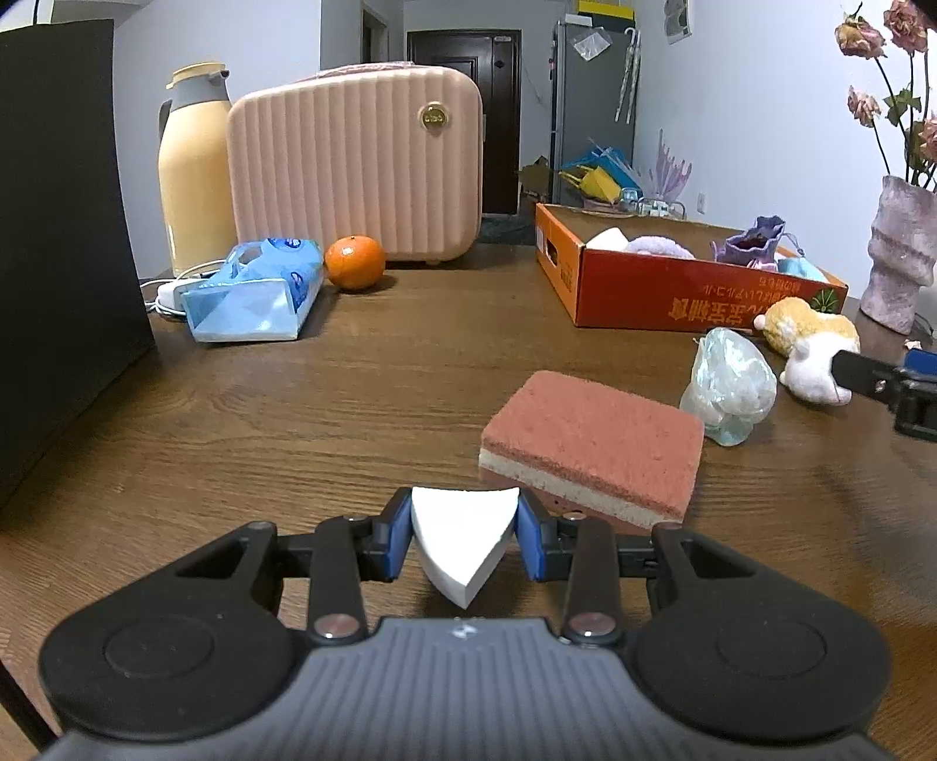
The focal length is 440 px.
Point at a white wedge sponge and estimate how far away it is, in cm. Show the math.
Position in the image: (463, 532)
Endpoints: (417, 547), (505, 548)
Size in pixels = sqrt((505 - 417)**2 + (548 - 547)**2) = 88 px
Actual size ~ 2.6 cm
Distance from the camera = focal length * actual size / size in pixels = 440 * 2.6 / 88 = 13.0 cm
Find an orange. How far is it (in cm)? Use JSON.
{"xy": [356, 260], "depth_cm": 41.5}
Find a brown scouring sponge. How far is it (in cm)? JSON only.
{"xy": [593, 448], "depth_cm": 18.7}
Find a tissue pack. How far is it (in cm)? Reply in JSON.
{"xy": [262, 294], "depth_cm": 31.8}
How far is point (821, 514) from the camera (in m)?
0.180
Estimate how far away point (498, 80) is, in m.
3.727
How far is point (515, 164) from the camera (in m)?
4.249
